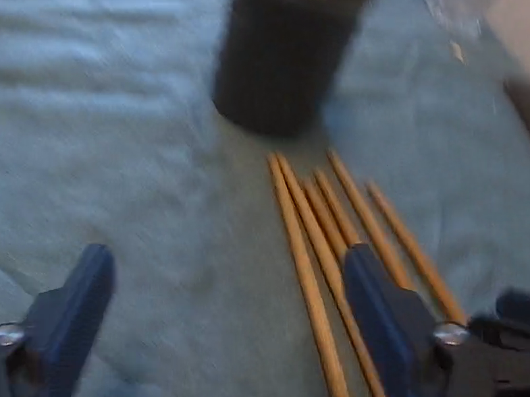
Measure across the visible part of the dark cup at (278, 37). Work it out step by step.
True span ≈ 6.5 cm
Endpoints: (227, 20), (341, 59)
Span in the image = √((341 − 227)² + (59 − 20)²) = 120 px
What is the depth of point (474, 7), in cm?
41.1
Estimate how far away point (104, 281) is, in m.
0.106
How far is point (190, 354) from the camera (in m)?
0.159
